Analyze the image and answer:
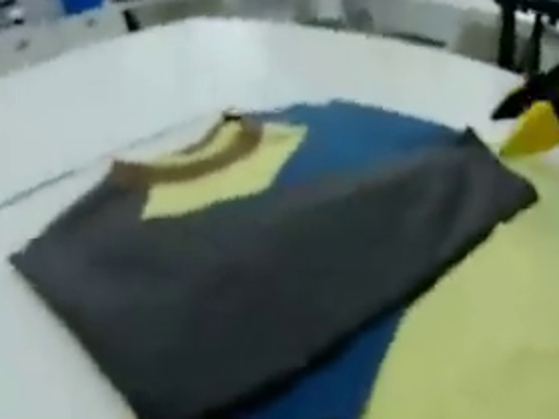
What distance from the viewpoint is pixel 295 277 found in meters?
0.195

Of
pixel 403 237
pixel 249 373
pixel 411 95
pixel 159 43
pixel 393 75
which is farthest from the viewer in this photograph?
pixel 159 43

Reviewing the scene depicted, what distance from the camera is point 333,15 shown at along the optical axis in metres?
3.578

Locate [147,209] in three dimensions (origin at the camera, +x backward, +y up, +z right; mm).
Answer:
(-246, 1, -78)

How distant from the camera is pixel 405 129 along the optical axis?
0.340 metres

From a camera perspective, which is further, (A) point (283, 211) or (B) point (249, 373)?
(A) point (283, 211)

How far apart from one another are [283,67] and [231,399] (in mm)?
473

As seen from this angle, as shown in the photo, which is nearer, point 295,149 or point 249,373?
point 249,373

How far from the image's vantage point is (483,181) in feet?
0.911

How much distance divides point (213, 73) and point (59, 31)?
1858 millimetres

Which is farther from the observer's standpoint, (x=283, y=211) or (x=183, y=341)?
(x=283, y=211)

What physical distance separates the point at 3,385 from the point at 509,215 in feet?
0.969

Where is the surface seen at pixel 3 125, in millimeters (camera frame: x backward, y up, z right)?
(-429, 113, -324)

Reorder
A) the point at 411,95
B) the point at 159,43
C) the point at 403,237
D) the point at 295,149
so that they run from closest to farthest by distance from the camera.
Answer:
the point at 403,237 → the point at 295,149 → the point at 411,95 → the point at 159,43

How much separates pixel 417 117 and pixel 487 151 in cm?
7.3

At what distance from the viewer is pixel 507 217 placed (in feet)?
0.808

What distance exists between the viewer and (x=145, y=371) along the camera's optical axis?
0.144 metres

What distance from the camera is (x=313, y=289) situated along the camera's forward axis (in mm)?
188

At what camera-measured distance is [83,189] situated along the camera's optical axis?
0.279 metres

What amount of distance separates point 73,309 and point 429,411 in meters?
0.158

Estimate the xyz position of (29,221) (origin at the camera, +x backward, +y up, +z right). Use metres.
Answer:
(-0.248, -0.005, -0.164)

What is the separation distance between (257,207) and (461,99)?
32.5 cm

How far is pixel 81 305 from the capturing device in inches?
6.87
